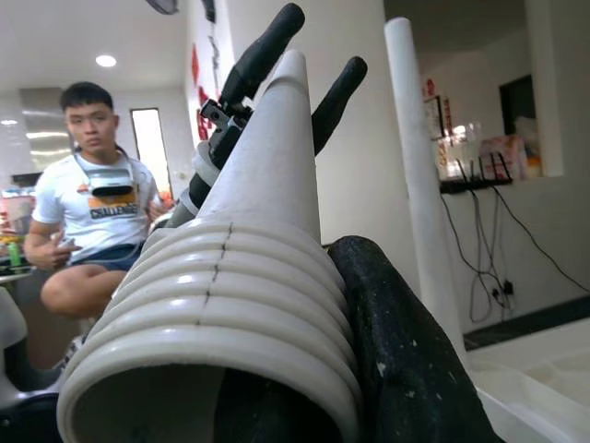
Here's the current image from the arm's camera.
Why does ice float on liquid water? Ice is less dense than liquid water because its molecules are spaced farther apart when frozen.
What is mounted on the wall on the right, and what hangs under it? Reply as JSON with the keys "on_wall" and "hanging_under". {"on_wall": "black device with antennas", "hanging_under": "dark cables"}
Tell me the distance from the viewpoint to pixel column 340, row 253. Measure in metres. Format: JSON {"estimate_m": 0.082}
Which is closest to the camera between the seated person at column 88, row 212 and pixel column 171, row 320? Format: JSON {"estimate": "pixel column 171, row 320"}
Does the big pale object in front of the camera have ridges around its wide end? Yes, it does.
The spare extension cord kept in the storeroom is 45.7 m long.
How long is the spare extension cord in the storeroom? 45.7 m
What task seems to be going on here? Handling a ridged, pale tapered tube.
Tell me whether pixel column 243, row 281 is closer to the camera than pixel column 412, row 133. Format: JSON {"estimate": true}
